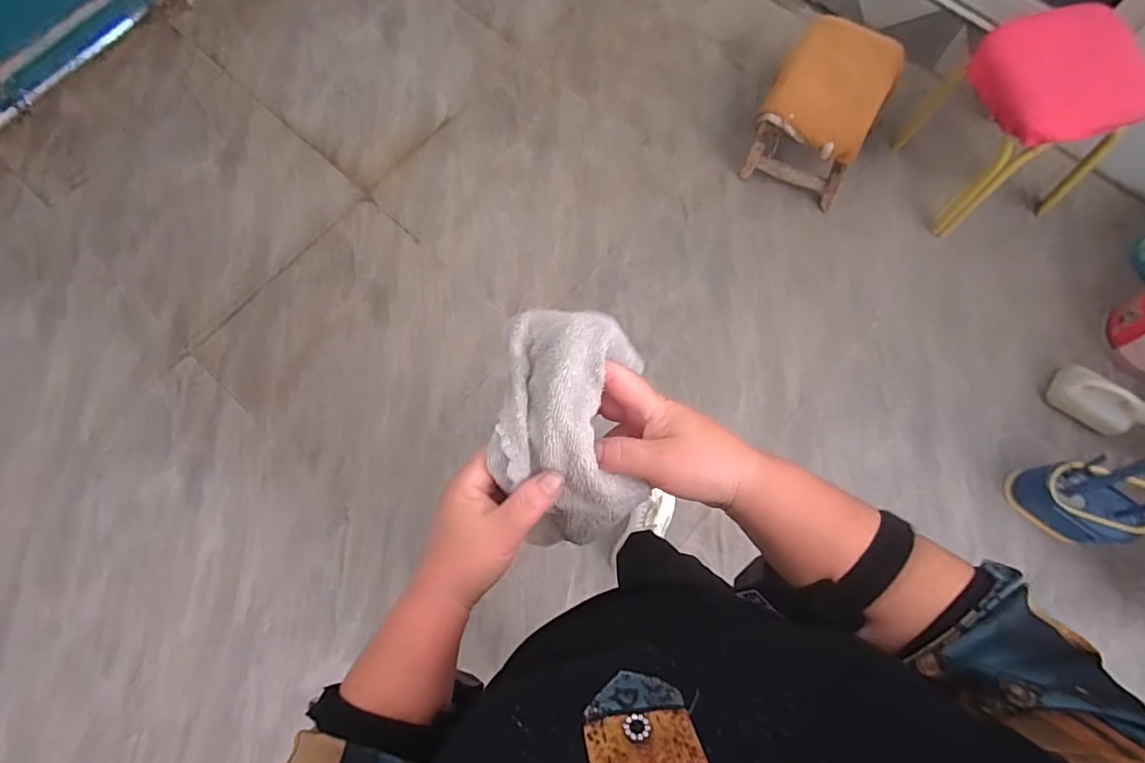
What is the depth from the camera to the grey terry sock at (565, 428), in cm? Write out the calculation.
Edges: (570, 311), (570, 543)
Physical size parallel to the image plane ≈ 15.3 cm
Size in pixels = 543 - 311 = 232 px
Focal length ≈ 550 px
Distance = focal length × physical size / size in pixels = 550 × 15.3 / 232 = 36.3 cm
